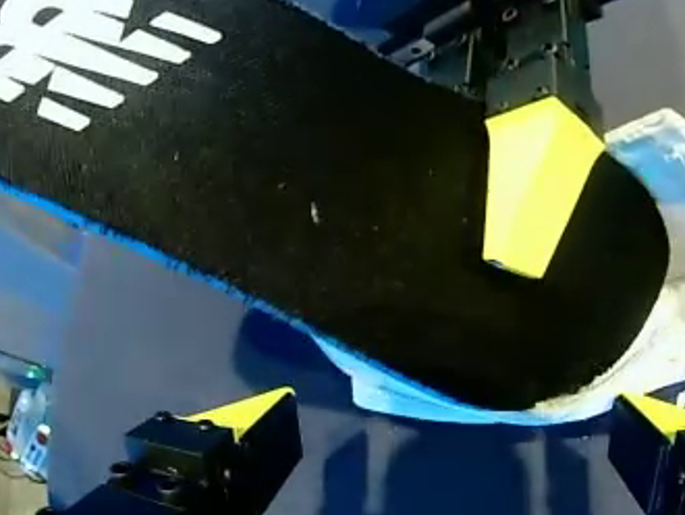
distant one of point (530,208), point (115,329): point (115,329)
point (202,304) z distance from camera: 25.4cm
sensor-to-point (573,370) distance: 10.4cm
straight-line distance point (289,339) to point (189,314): 6.9cm
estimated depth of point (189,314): 25.4cm
